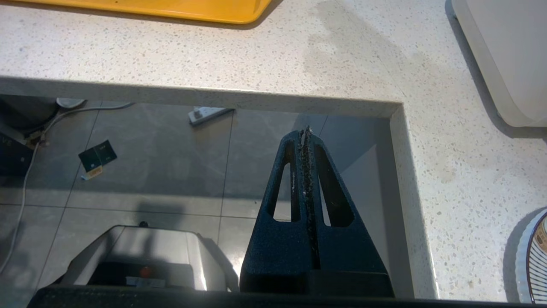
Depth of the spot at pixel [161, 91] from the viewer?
323mm
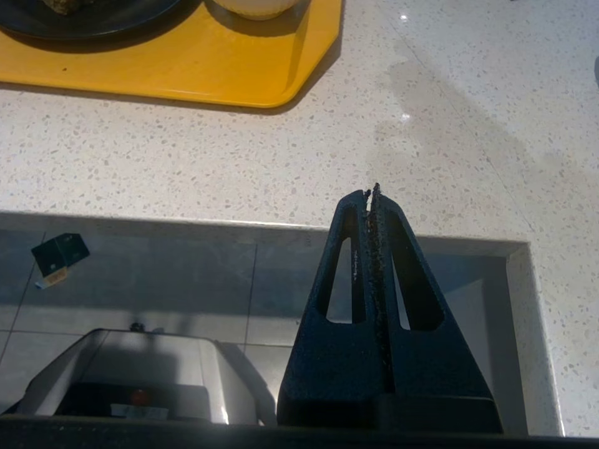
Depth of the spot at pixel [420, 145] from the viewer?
311mm
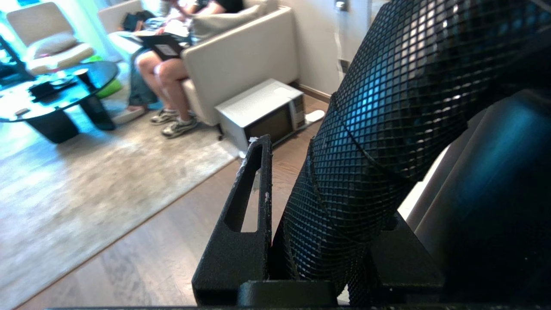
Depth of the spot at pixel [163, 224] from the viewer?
1520mm
